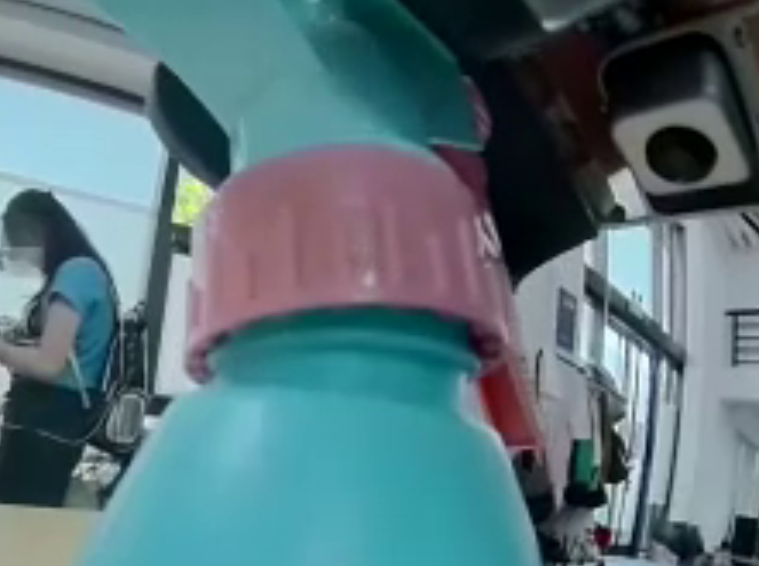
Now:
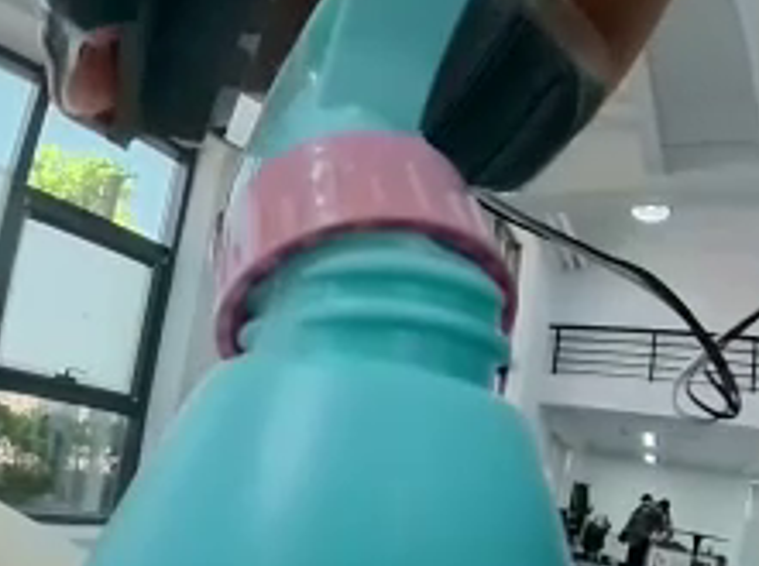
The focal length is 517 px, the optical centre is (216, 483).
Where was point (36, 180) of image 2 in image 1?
[180, 215]
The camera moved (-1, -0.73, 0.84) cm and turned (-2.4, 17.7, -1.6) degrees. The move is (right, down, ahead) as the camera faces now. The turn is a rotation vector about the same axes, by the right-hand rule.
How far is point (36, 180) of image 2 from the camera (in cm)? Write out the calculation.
Match in image 1: (180, 215)
Lens distortion: too large to triangulate
Depth ≈ 217.1 cm
